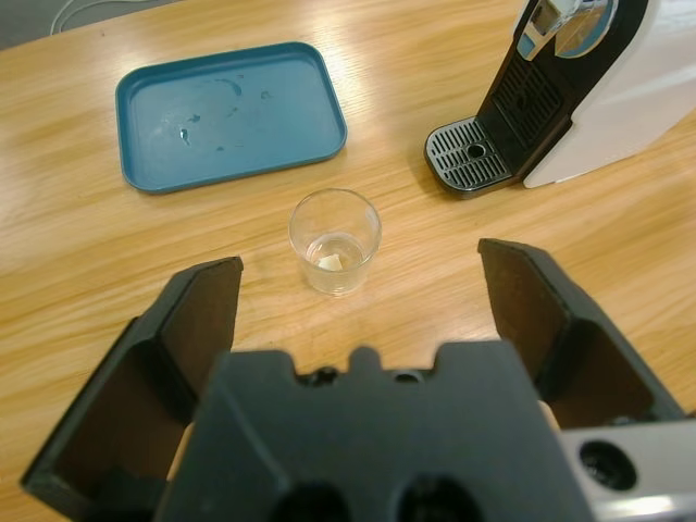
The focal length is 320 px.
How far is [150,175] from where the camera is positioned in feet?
1.117

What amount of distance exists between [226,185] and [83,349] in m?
0.204

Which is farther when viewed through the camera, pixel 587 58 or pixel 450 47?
pixel 450 47

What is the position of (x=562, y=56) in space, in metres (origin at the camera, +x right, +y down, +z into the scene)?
(0.150, -0.164, 0.230)

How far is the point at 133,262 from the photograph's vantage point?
0.314 metres

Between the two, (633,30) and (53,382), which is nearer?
(633,30)

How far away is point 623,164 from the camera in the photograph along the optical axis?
15.13 inches

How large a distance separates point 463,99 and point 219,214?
322 mm

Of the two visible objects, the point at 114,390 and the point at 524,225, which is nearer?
the point at 114,390

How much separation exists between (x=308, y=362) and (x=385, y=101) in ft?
1.038

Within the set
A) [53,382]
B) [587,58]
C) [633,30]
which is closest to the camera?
[633,30]

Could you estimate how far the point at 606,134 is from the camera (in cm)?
29.7

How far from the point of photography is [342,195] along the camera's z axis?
10.27 inches

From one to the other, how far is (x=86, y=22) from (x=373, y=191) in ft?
6.248

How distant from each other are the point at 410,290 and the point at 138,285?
26.3 centimetres

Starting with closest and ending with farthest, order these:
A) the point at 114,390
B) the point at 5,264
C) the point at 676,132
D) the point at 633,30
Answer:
the point at 114,390
the point at 633,30
the point at 5,264
the point at 676,132

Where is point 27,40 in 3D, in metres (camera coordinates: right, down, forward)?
(-1.456, -1.073, 1.332)

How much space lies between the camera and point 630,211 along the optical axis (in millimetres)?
365

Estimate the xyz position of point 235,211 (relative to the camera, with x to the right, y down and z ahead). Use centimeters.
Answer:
(-12.5, -7.4, 33.6)

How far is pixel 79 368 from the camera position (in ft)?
0.930

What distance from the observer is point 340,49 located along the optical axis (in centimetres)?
40.8

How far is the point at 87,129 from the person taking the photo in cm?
35.2

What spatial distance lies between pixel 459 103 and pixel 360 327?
30.2cm
